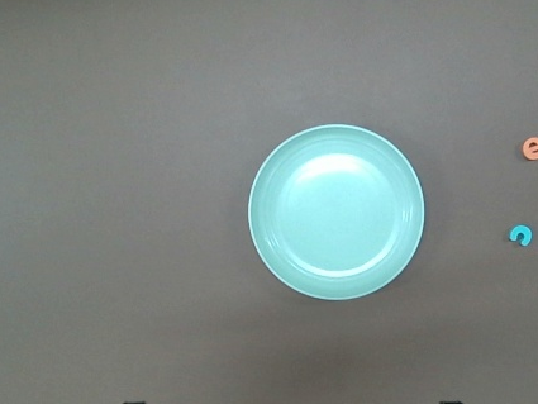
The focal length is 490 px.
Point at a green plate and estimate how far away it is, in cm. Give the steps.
Location: (337, 208)
Endpoints: (248, 212), (423, 212)
Apparent size = 423 − 248 = 175 px
Real size ≈ 19.7 cm
Depth = focal length × real size / apparent size = 490 × 19.7 / 175 = 55.2 cm
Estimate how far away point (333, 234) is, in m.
0.572
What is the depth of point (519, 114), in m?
0.563
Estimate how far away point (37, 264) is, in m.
0.586
